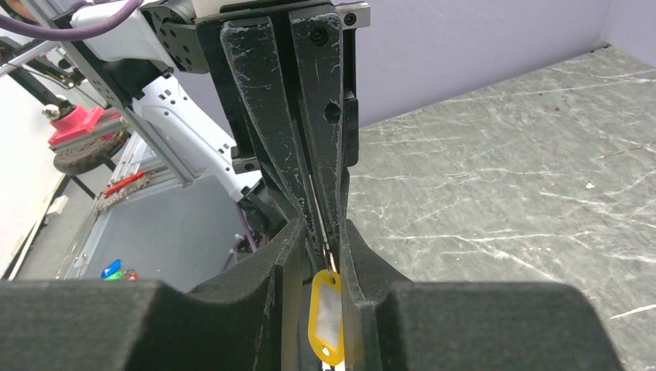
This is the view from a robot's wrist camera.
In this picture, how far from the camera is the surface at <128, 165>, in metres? 0.965 m
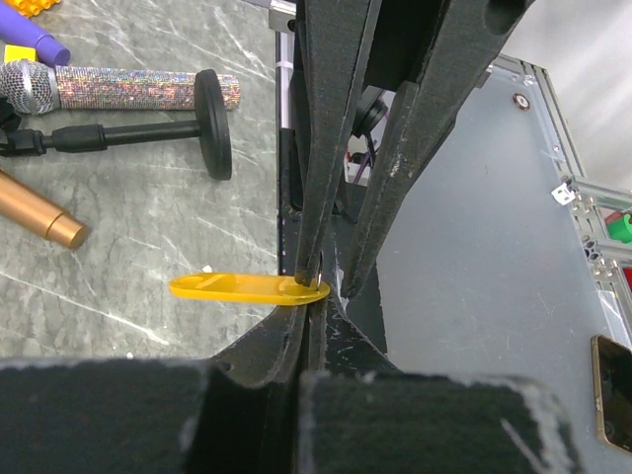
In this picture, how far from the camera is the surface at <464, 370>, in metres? 0.485 m
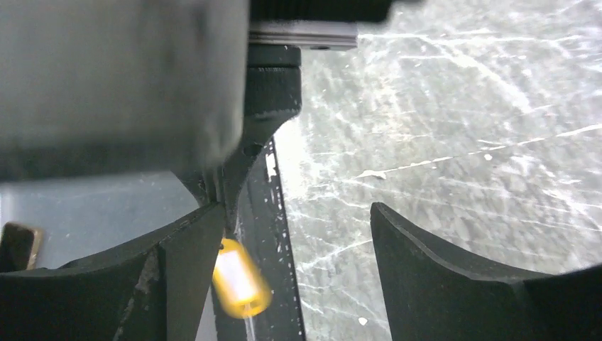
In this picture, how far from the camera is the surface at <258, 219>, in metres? 0.411 m
